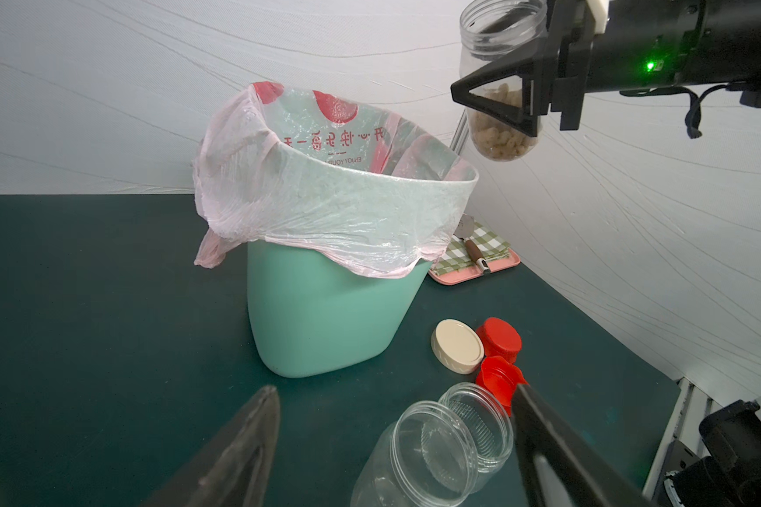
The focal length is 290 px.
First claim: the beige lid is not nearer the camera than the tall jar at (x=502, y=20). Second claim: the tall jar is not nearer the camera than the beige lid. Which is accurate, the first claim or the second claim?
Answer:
The first claim.
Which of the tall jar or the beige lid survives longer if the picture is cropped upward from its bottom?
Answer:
The tall jar.
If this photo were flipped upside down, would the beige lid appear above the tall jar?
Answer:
Yes.
